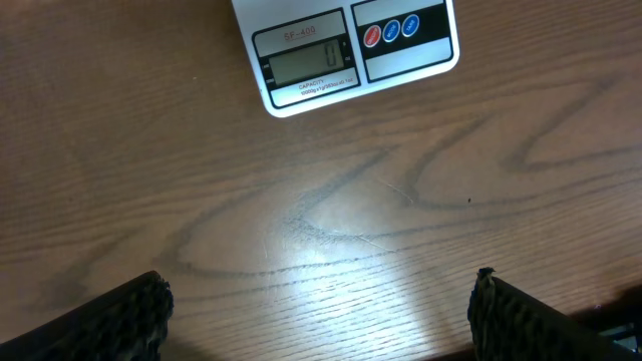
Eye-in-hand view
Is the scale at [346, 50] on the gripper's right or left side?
From what I can see, right.
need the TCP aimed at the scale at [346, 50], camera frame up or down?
It's up.
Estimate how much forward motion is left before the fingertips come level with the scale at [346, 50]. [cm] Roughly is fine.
The scale at [346, 50]: 18 cm.
